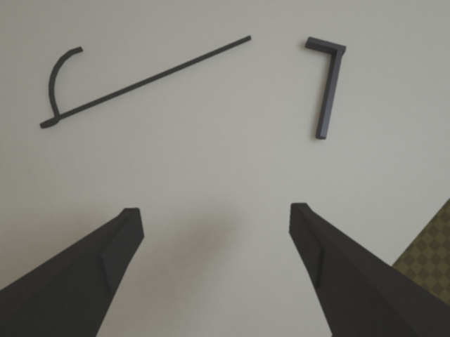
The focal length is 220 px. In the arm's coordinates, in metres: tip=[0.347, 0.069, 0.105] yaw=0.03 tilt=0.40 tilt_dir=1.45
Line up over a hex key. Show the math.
Hex key: pixel (330, 81)
Going straight down, the gripper lands at: (215, 211)
Gap right in the picture ≈ 0.097 m
Gap up in the picture ≈ 0.104 m
Picture right, in the arm's axes = (cos(yaw), sin(yaw)) = (cos(0.03), sin(0.03)) = (1.000, 0.030)
Picture up, in the arm's axes = (-sin(yaw), cos(yaw)) = (-0.030, 1.000)
Move = gap right · picture right + gap up · picture up = 0.097 · (1.000, 0.030) + 0.104 · (-0.030, 1.000) = (0.094, 0.107) m
Goal = tip + move = (0.347, 0.069) + (0.094, 0.107) = (0.441, 0.176) m
Distance to move = √(0.094² + 0.107²) = 0.142 m
Already lined up (within 0.02 m)? 0.142 ≥ 0.02, so no
